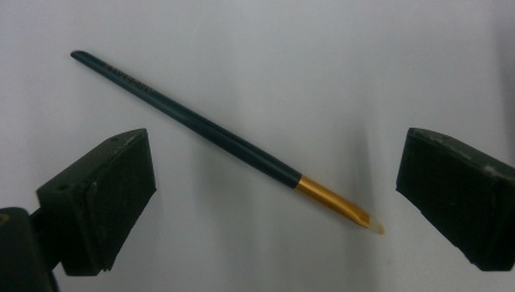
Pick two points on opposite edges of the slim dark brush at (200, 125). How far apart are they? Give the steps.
Actual size ≈ 16.0 cm
Edges: (73, 52), (382, 230)
Apparent size = √((382 − 73)² + (230 − 52)²) = 357 px
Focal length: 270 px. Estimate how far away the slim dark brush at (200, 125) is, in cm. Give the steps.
Distance from the camera = focal length × actual size ÷ apparent size = 270 × 16.0 ÷ 357 = 12.1 cm
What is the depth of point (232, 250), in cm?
11.8
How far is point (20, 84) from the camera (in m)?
0.117
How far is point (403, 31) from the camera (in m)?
0.120
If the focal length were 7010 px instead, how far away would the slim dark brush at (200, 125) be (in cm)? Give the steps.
Distance from the camera = focal length × actual size ÷ apparent size = 7010 × 16.0 ÷ 357 = 314.2 cm
